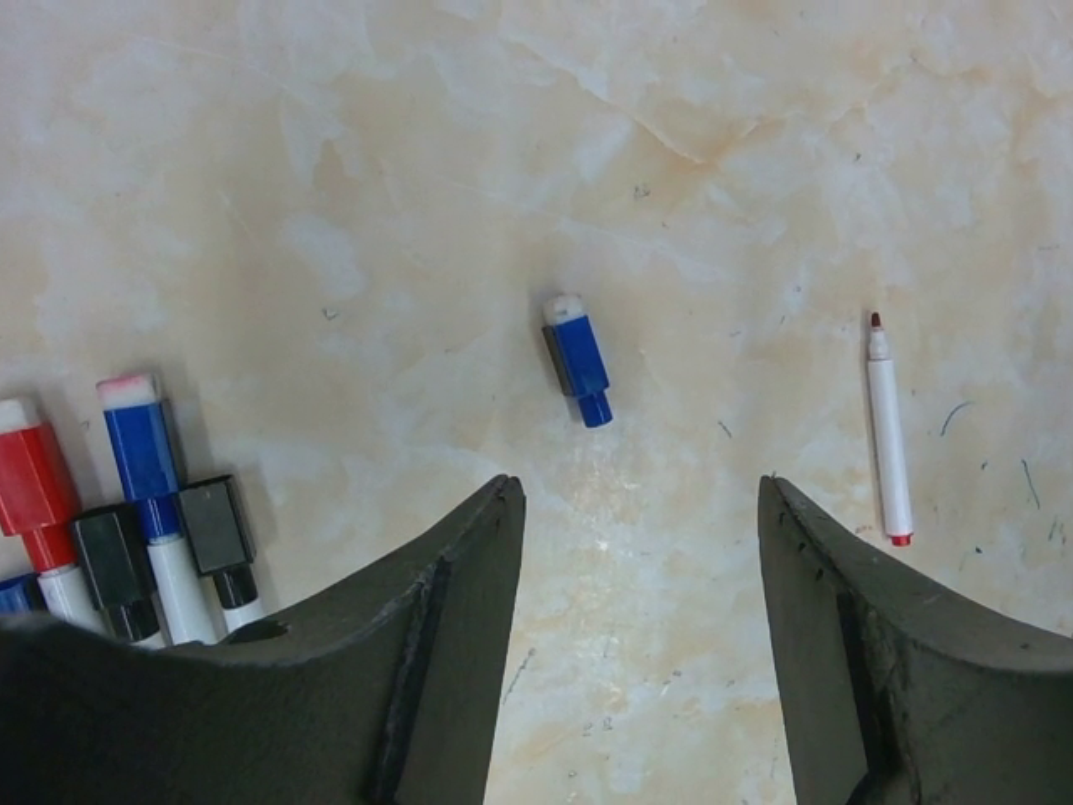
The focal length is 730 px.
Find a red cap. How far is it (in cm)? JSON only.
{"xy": [17, 457], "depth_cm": 16.4}
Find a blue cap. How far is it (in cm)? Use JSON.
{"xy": [12, 594], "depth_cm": 16.8}
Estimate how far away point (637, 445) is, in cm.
23.6
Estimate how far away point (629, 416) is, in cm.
23.5
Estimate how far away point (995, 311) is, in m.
0.294
